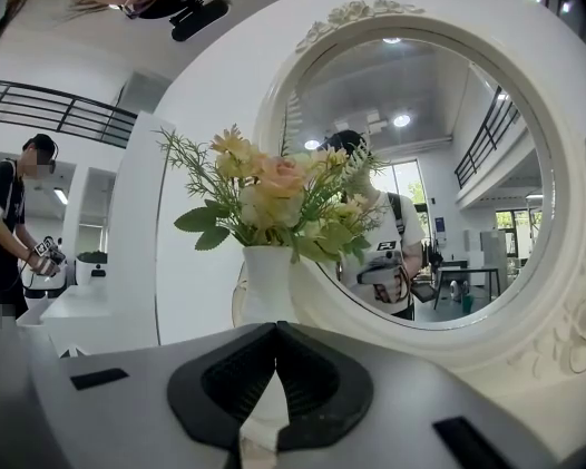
I wonder if the white vase at (266, 281) is further away from the camera than pixel (276, 166).

Yes

What's the distance to pixel (290, 306) from the camera position? Roughly is fine.

17 cm

Pixel (152, 186) is less than 52 cm from camera, true?

No

Looking at this photo, what's the depth of pixel (134, 264)? Roughly is fine.

62 cm

What distance separates pixel (310, 132) from the camera? Roughly is fine.

29 cm

Tell me if pixel (227, 300) is farther away than pixel (359, 119).

Yes

